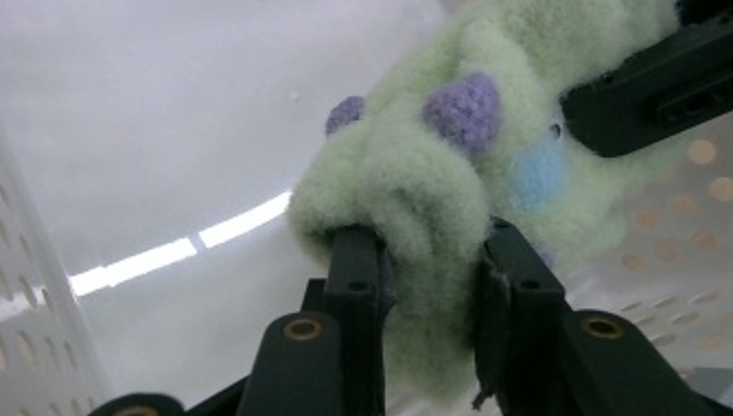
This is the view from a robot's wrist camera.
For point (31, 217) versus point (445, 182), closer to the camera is point (445, 182).
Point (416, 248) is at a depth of 8.8 cm.
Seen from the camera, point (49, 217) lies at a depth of 15.1 cm.
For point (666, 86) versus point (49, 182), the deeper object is point (49, 182).
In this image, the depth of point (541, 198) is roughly 9.4 cm.
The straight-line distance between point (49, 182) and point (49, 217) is 1.2 cm.
